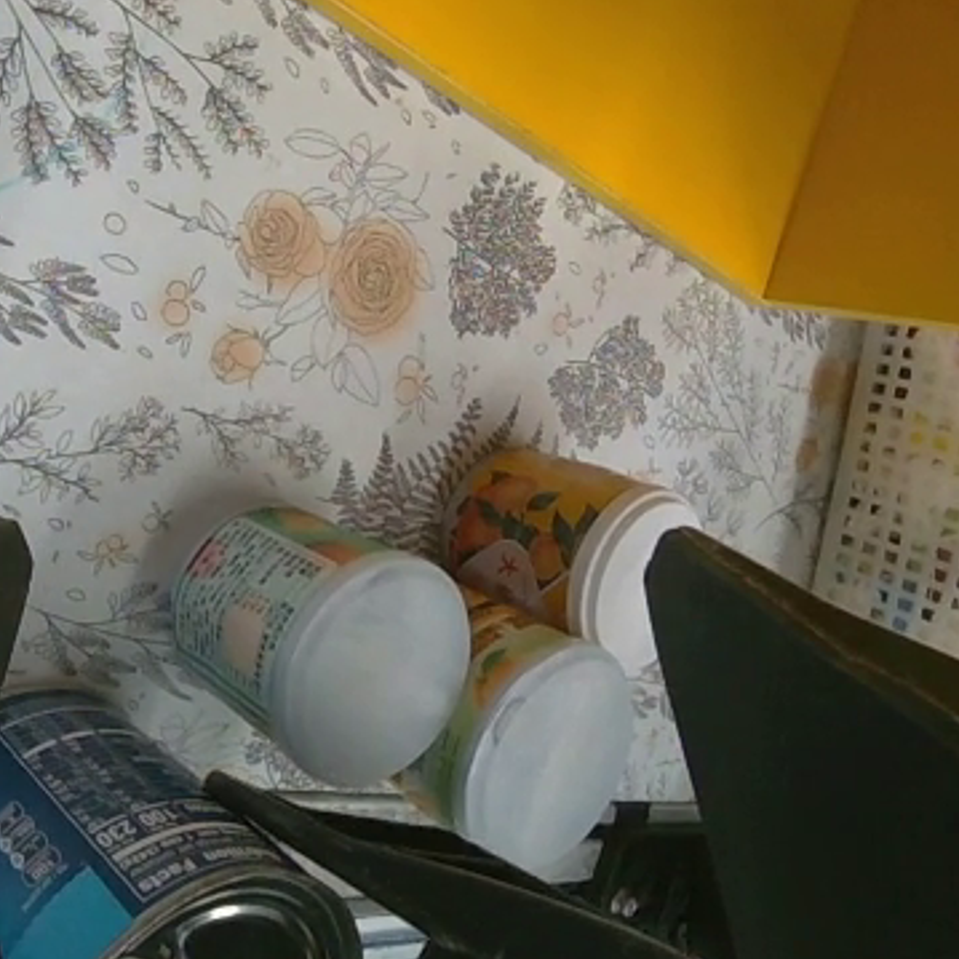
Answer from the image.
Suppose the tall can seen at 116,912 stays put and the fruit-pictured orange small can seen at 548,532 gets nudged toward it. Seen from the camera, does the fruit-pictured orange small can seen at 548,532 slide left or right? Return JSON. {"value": "left"}
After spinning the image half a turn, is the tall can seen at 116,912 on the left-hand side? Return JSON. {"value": "no"}
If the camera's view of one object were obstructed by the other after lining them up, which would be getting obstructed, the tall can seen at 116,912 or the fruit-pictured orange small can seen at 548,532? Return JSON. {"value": "the fruit-pictured orange small can"}
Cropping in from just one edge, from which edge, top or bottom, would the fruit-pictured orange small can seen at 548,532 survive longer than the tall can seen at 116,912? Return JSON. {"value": "bottom"}
